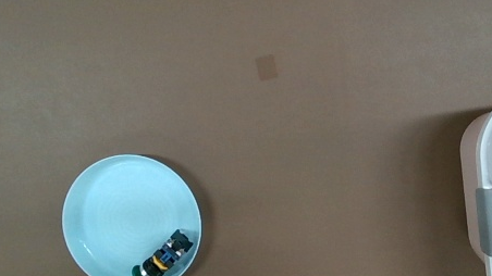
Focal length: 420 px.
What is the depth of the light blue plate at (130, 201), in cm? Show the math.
True size ≈ 18.7 cm
Edge pixels: (81, 173), (182, 274)
Apparent size = √((182 − 81)² + (274 − 173)²) = 143 px
Depth = focal length × true size / apparent size = 420 × 18.7 / 143 = 54.9 cm
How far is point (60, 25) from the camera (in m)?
0.545
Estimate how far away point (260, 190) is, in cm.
55.5
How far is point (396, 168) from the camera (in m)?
0.543
